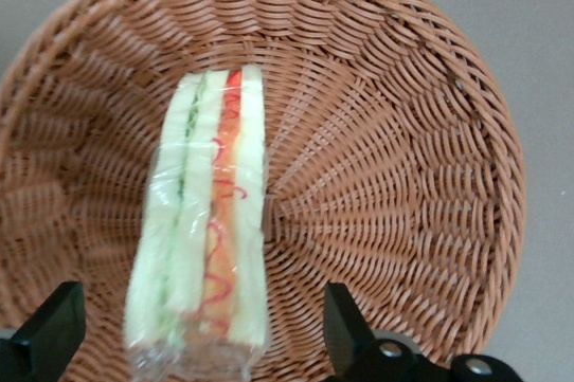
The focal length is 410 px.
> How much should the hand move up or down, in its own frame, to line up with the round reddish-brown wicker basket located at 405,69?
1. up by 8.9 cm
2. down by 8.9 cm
1. up by 8.9 cm
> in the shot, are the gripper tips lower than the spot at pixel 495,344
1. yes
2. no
2. no
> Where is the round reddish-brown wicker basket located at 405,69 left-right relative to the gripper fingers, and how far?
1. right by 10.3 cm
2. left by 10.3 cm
1. right by 10.3 cm
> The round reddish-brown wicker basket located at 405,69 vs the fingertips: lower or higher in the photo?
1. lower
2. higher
2. higher
